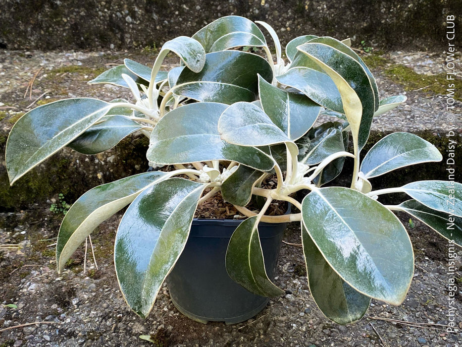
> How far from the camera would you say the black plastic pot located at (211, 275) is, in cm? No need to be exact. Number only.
69
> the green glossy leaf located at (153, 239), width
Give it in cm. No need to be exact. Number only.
7
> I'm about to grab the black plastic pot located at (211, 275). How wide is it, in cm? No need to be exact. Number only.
17
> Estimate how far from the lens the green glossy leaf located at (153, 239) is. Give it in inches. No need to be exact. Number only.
20
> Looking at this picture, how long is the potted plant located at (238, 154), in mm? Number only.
531
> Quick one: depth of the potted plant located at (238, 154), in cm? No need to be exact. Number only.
54
